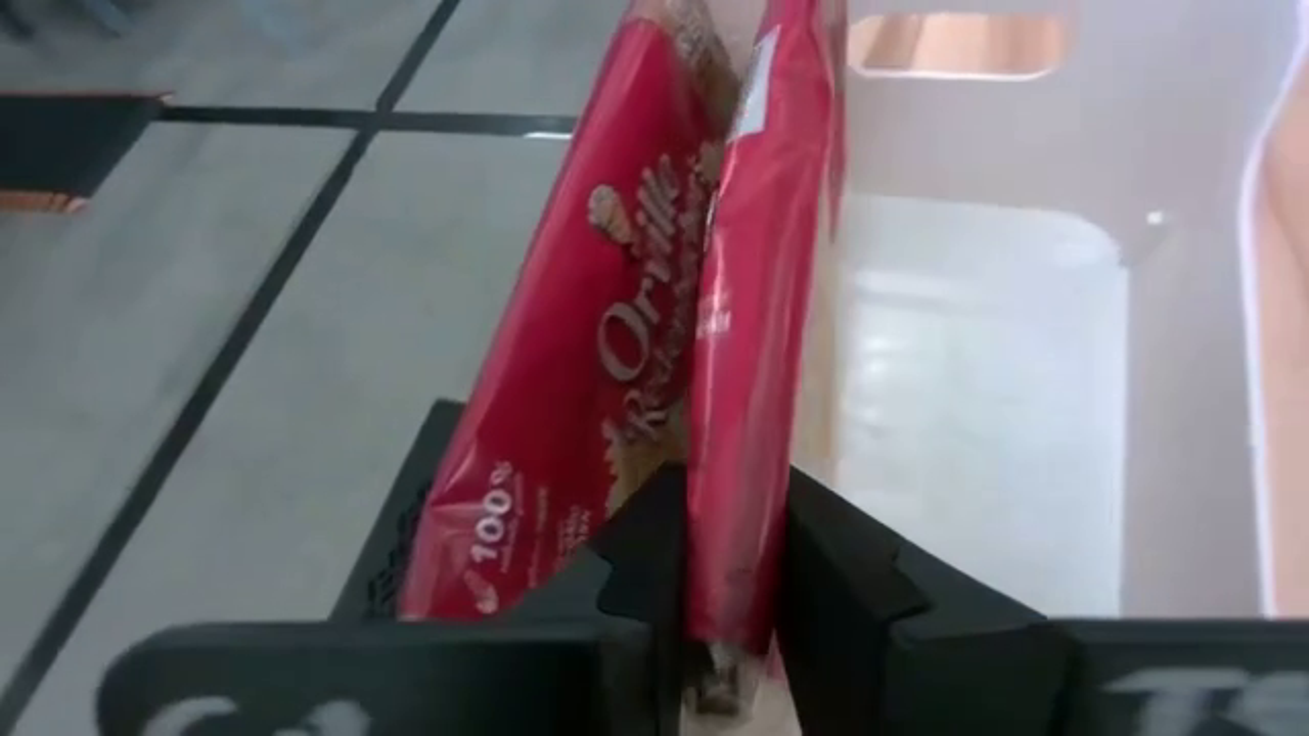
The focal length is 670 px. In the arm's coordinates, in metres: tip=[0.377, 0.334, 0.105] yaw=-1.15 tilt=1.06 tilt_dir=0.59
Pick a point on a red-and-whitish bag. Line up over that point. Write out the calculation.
Red-and-whitish bag: pixel (565, 436)
Where the gripper would land: (721, 490)
Gap right in the image ~ -0.028 m
Gap up in the image ~ 0.014 m
Image right, in the arm's axes = (cos(yaw), sin(yaw)) = (cos(-1.15), sin(-1.15)) = (0.408, -0.913)
Image up, in the arm's axes = (-sin(yaw), cos(yaw)) = (0.913, 0.408)
Move = gap right * image right + gap up * image up = -0.028 * (0.408, -0.913) + 0.014 * (0.913, 0.408) = (0.001, 0.031) m
New position = tip + move = (0.377, 0.334) + (0.001, 0.031) = (0.378, 0.365) m
Distance to move = sqrt(0.001**2 + 0.031**2) = 0.031 m
Already lined up (within 0.02 m)? 0.031 >= 0.02, so no
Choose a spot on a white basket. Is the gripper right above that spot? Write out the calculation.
White basket: pixel (1052, 428)
Where the gripper would land: (721, 490)
Gap right in the image ~ 0.079 m
Gap up in the image ~ 0.051 m
Image right, in the arm's axes = (cos(yaw), sin(yaw)) = (cos(-1.15), sin(-1.15)) = (0.408, -0.913)
Image up, in the arm's axes = (-sin(yaw), cos(yaw)) = (0.913, 0.408)
Move = gap right * image right + gap up * image up = 0.079 * (0.408, -0.913) + 0.051 * (0.913, 0.408) = (0.079, -0.051) m
New position = tip + move = (0.377, 0.334) + (0.079, -0.051) = (0.456, 0.283) m
Distance to move = sqrt(0.079**2 + (-0.051)**2) = 0.094 m
Lined up (within 0.02 m)? 0.094 >= 0.02, so no
